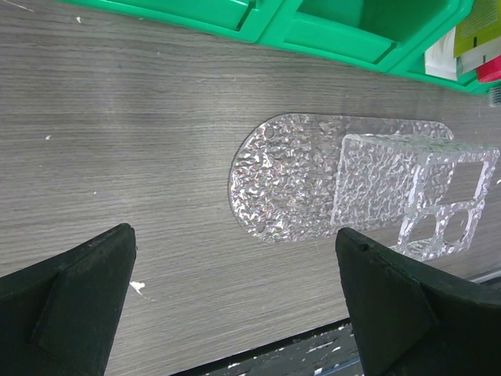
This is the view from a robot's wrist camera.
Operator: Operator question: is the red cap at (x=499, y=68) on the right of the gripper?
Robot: Yes
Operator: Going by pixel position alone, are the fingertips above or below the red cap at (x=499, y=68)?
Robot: Below
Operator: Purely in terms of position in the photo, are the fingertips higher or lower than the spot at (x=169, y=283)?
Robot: Higher
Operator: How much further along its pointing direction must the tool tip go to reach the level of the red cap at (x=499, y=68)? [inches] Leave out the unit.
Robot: 6.9
